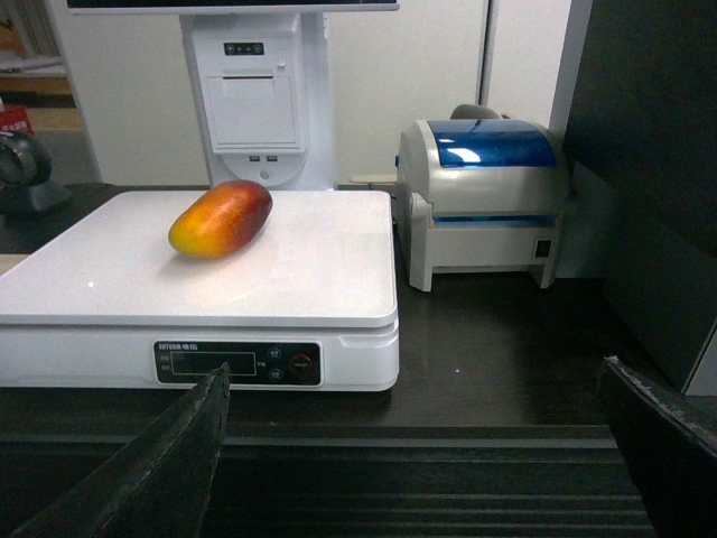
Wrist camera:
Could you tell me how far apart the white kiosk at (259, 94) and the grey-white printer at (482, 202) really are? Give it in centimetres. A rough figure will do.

31 centimetres

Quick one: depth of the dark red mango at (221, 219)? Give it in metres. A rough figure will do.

0.41 metres

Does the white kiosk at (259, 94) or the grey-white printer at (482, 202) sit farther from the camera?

The white kiosk

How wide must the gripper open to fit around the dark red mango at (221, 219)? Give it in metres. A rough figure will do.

0.06 metres

